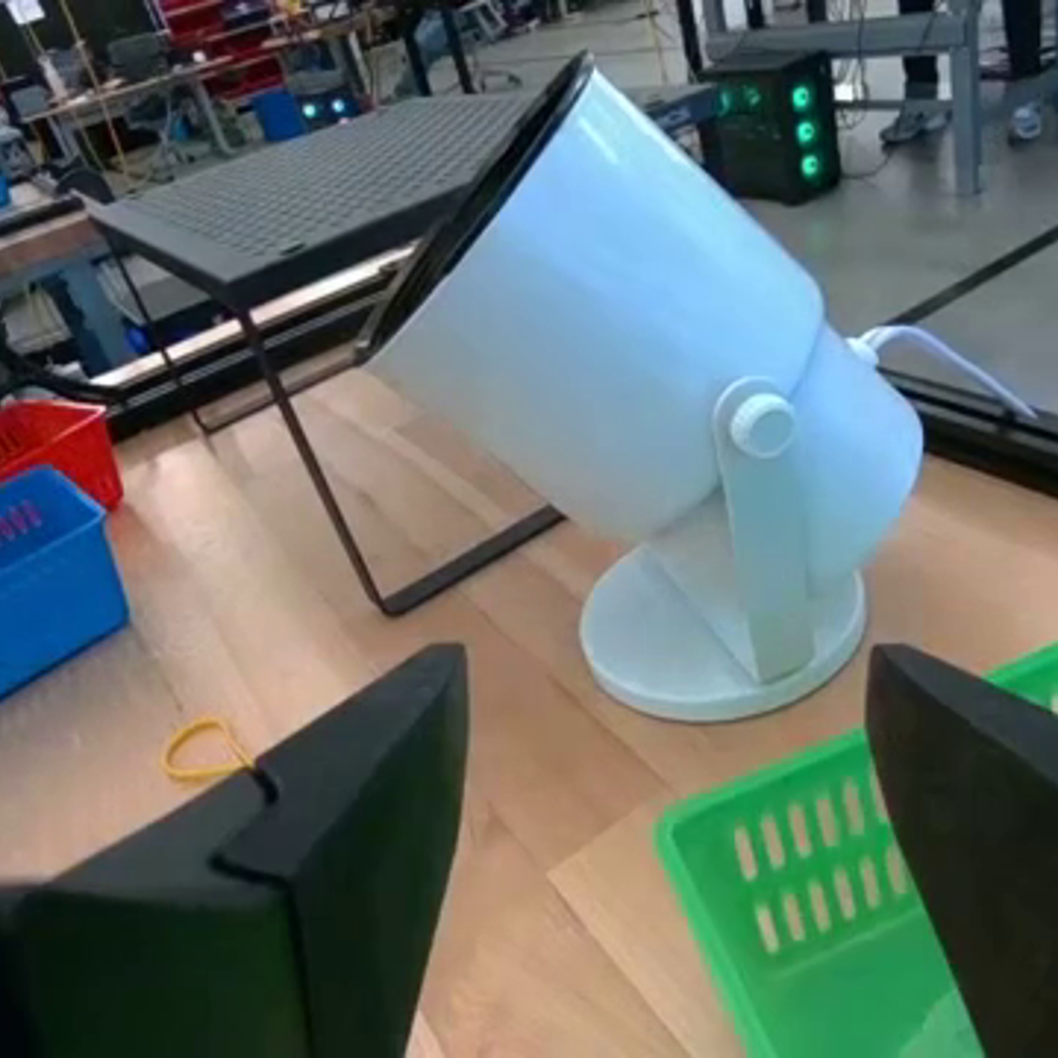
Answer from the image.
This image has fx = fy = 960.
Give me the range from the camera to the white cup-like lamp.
~9.2 in.
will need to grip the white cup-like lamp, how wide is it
~3.8 in.
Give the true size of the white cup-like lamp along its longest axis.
~7.7 in.
